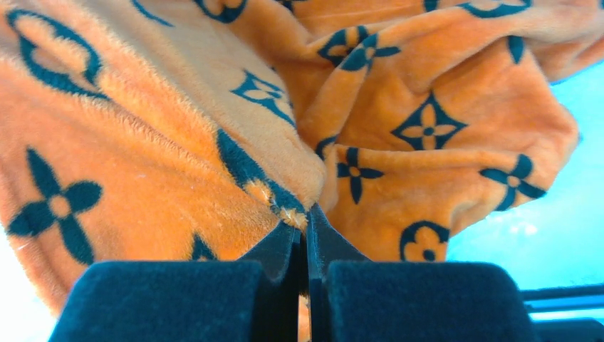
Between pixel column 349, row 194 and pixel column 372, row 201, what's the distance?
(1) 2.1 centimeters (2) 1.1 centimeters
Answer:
1
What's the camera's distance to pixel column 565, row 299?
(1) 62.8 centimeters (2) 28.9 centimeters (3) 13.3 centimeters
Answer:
2
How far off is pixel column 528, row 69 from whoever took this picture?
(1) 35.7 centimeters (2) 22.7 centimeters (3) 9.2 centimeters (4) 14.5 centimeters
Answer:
2
